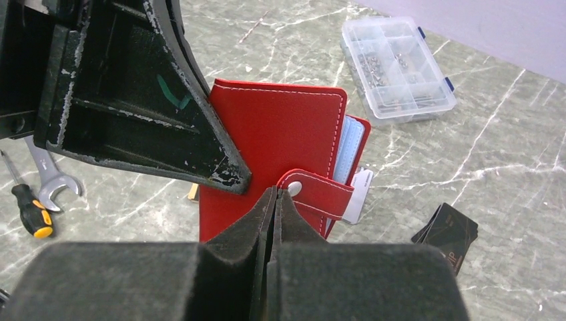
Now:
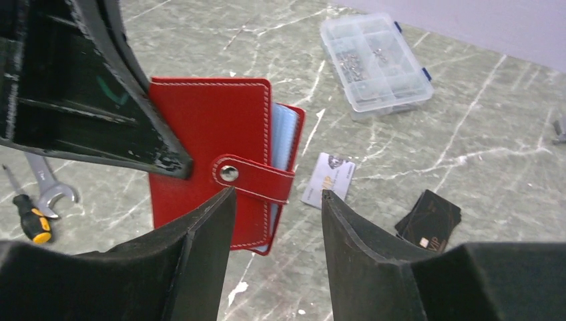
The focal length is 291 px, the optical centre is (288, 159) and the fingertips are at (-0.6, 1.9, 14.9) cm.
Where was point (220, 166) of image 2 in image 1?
[286, 181]
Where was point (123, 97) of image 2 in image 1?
[184, 101]
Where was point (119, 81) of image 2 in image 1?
[185, 84]
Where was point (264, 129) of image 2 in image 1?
[332, 142]
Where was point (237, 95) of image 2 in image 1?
[309, 105]
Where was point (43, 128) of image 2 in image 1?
[91, 131]
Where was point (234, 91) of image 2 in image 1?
[306, 100]
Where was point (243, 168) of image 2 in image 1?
[309, 183]
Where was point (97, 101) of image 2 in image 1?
[154, 104]
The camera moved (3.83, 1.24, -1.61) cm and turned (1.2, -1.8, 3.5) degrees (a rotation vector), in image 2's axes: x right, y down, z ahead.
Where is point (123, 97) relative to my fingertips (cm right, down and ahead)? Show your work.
Match in image 1: (184, 101)
Lens distortion: small
With the camera's turn undone = (184, 101) rotated by (-1.2, 1.8, -3.5) degrees = (191, 114)
Parallax in x = 191 - 123 = 68 px
Pixels from centre = 191 - 288 = -97 px
Depth = (focal length · move right - pixels from centre · move ahead) / parallax = (291 · 3.83 - (-97) · (-1.61)) / 68 = (1114.53 - 156.17) / 68 = 958.36 / 68 = 14.1 cm
Right of the camera = (x - centre x) · depth / focal length = (123 - 288) · 14.1 / 291 = -8.0 cm
Down from the camera = (y - centre y) · depth / focal length = (97 - 159) · 14.1 / 291 = -3.0 cm
From the fingertips = (right, down, depth) - fingertips = (-8.0, -3.0, 14.1) - (-0.6, 1.9, 14.9) = (-7.4, -4.9, -0.8) cm
Between the fingers? no
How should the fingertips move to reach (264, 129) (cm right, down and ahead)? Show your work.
Match in image 1: (332, 142)
Lens distortion: small
With the camera's turn undone = (332, 142) rotated by (-1.2, 1.8, -3.5) degrees = (340, 145)
Parallax in x = 340 - 264 = 76 px
Pixels from centre = 340 - 288 = 52 px
Depth = (focal length · move right - pixels from centre · move ahead) / parallax = (291 · 3.83 - 52 · (-1.61)) / 76 = (1114.53 - (-83.72)) / 76 = 1198.25 / 76 = 15.8 cm
Right of the camera = (x - centre x) · depth / focal length = (264 - 288) · 15.8 / 291 = -1.3 cm
Down from the camera = (y - centre y) · depth / focal length = (129 - 159) · 15.8 / 291 = -1.6 cm
From the fingertips = (right, down, depth) - fingertips = (-1.3, -1.6, 15.8) - (-0.6, 1.9, 14.9) = (-0.7, -3.5, 0.9) cm
Between the fingers? no
